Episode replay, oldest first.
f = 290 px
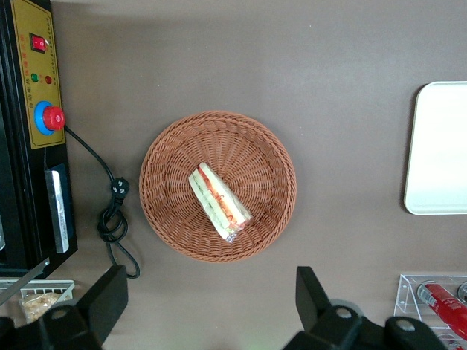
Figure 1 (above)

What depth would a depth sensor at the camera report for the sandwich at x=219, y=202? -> ~50.4 centimetres
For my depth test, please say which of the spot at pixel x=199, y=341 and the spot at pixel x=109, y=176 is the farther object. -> the spot at pixel x=199, y=341
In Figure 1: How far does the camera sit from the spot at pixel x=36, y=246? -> ~49.0 centimetres
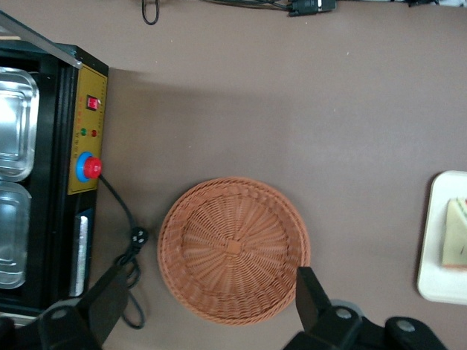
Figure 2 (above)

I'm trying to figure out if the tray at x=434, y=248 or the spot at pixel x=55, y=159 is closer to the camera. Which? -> the spot at pixel x=55, y=159
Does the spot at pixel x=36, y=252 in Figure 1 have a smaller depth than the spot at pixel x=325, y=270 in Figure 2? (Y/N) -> Y
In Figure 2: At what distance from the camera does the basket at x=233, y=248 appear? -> ~58.8 centimetres
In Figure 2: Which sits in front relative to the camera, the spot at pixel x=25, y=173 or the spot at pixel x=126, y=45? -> the spot at pixel x=25, y=173
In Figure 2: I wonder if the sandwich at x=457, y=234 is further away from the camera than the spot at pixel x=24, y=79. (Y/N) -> Y
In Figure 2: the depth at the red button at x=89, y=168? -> ~53.1 centimetres
